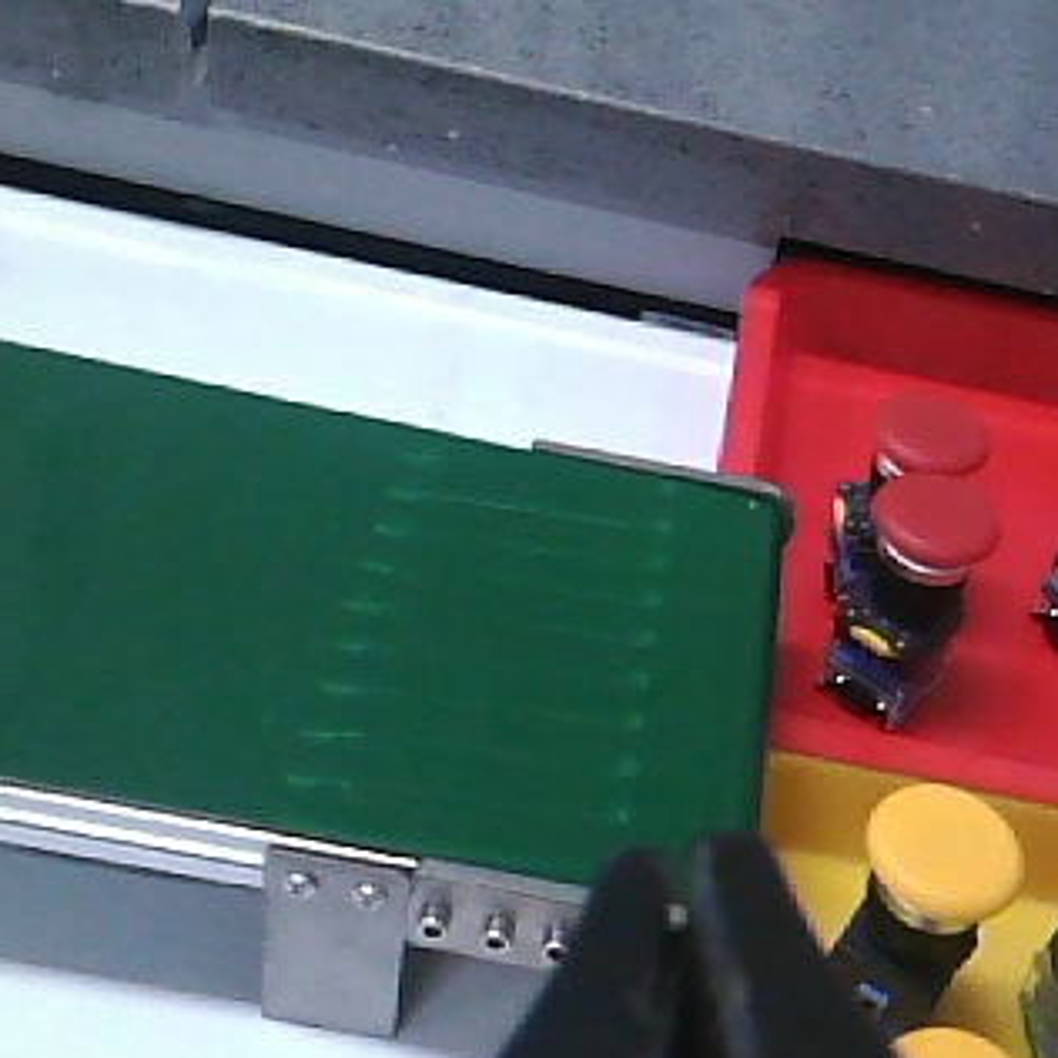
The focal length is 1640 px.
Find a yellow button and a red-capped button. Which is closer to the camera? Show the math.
Yellow button: pixel (945, 855), depth ≈ 38.8 cm
Red-capped button: pixel (925, 430), depth ≈ 51.0 cm
Compare the depths: 38.8 < 51.0
Closer to the camera: yellow button
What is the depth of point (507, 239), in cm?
65.0
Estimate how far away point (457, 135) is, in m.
0.610
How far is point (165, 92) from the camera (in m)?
0.611
